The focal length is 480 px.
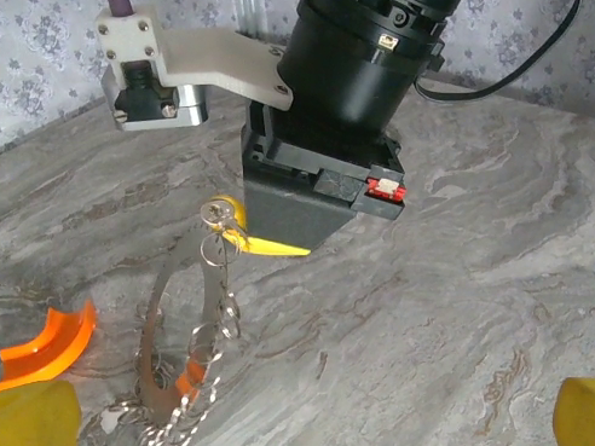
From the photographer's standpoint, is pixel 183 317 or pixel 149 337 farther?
pixel 183 317

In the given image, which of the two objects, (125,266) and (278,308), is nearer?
(278,308)

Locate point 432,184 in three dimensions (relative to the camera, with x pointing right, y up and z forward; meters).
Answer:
(0.140, 0.040, 0.492)

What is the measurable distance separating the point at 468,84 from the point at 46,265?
0.630 metres

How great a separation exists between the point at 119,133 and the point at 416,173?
380mm

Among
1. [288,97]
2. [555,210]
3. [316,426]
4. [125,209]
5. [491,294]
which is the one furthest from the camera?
[125,209]

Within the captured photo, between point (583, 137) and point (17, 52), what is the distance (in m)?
0.703

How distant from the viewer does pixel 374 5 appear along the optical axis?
0.172 m

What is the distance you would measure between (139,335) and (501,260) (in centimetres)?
30.8

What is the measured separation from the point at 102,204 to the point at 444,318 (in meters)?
0.364

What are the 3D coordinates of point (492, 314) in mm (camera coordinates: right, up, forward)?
(152, -72, 364)

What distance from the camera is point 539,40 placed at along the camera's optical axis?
635mm

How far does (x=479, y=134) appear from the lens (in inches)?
21.91

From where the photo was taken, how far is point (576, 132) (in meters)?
0.546

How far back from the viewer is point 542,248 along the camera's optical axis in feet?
1.356

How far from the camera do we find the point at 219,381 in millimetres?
339

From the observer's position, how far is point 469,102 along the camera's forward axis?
61.6 centimetres

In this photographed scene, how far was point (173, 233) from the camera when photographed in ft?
1.520

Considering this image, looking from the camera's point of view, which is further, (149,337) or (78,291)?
(78,291)

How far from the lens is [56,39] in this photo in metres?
0.645

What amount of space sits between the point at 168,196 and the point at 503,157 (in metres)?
0.368

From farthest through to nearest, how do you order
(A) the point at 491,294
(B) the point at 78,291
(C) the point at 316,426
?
(B) the point at 78,291
(A) the point at 491,294
(C) the point at 316,426

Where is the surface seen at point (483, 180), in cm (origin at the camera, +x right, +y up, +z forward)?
(19.4, 4.4, 49.1)
